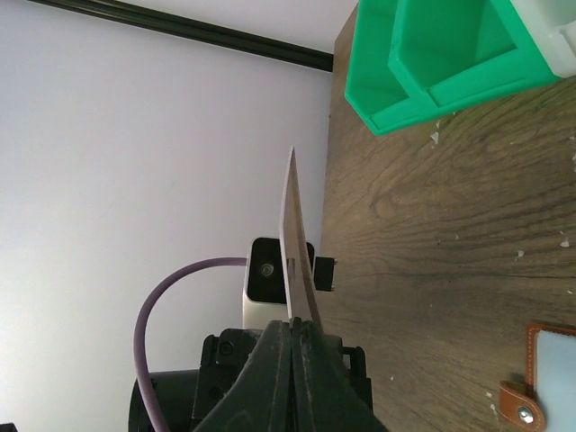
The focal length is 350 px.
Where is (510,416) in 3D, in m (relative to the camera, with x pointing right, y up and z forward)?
(0.148, -0.132, 0.229)

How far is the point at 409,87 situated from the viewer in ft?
1.052

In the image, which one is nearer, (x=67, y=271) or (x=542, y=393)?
(x=542, y=393)

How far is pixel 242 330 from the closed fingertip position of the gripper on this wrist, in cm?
11.6

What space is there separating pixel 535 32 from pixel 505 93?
5.7 cm

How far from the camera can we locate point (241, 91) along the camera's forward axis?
2.541 feet

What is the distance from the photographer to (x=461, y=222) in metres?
0.317

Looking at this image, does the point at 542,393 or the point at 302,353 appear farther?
the point at 542,393

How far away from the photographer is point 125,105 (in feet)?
2.320

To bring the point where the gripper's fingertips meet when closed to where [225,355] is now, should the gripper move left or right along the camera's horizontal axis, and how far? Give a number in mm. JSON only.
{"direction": "left", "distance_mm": 36}

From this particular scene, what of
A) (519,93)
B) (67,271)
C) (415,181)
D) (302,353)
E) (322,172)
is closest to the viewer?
(302,353)

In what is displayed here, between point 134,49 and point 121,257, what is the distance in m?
0.434

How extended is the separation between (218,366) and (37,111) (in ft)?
2.302

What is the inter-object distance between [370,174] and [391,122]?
124mm

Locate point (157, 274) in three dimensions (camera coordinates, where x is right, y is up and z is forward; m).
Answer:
(-0.244, -0.112, 0.667)

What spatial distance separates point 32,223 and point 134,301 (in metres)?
0.231

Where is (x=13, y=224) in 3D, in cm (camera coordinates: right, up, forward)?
(-49.0, -1.6, 62.5)

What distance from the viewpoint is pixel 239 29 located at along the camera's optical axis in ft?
2.537

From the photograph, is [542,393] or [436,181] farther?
[436,181]

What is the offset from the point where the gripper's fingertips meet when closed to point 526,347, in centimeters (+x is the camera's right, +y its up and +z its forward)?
(16.2, -5.5, 14.1)

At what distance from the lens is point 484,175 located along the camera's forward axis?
297 mm

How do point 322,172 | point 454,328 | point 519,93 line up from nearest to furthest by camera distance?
point 519,93
point 454,328
point 322,172

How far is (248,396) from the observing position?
0.057 m

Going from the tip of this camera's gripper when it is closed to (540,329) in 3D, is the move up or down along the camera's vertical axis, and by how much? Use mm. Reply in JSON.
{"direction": "down", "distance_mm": 40}

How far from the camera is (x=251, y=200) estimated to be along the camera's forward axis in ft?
2.413

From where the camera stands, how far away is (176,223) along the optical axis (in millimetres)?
692

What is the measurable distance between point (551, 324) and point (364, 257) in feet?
0.922
